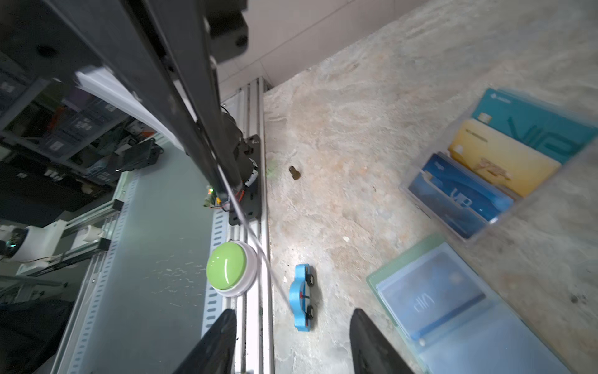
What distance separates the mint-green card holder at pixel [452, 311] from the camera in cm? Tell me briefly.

Somewhere near 22.0 cm.

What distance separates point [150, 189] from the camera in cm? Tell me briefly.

Somewhere near 60.6 cm.

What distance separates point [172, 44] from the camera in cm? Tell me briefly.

Somewhere near 6.9 cm.

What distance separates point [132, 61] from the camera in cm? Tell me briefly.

Somewhere near 6.6 cm.

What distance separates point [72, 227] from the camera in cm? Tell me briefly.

Somewhere near 70.1 cm.

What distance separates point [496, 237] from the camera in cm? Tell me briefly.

Somewhere near 23.5 cm.

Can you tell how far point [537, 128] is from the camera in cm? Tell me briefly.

Somewhere near 20.3 cm.

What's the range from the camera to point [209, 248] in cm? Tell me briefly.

41.7 cm.

